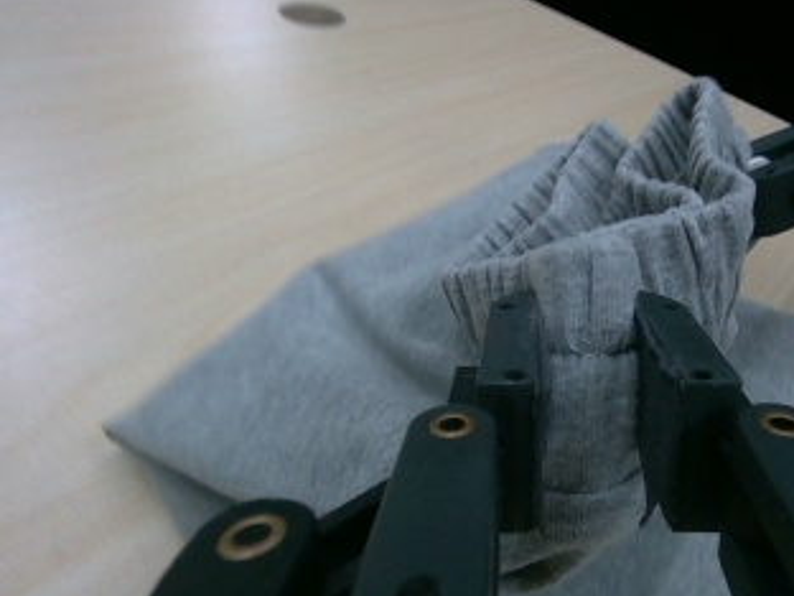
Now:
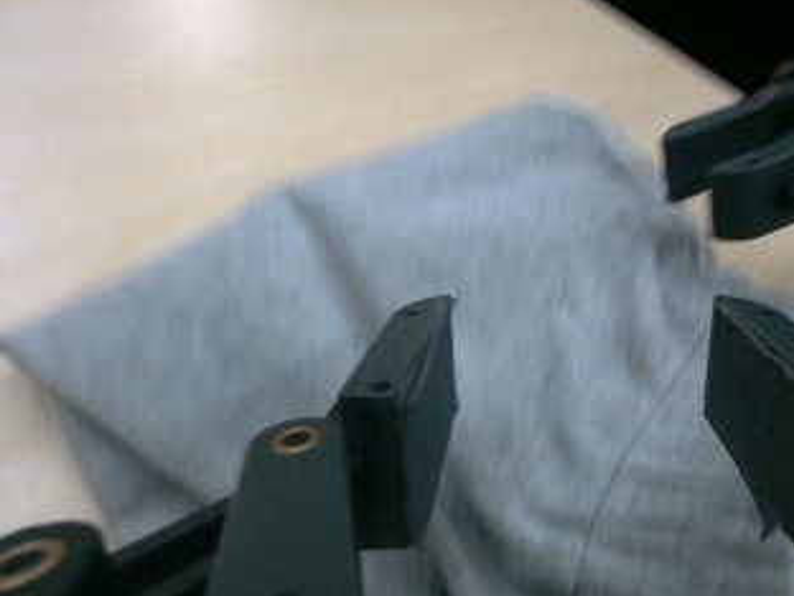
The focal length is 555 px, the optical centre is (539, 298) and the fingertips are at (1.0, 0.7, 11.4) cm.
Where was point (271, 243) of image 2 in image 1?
[308, 311]
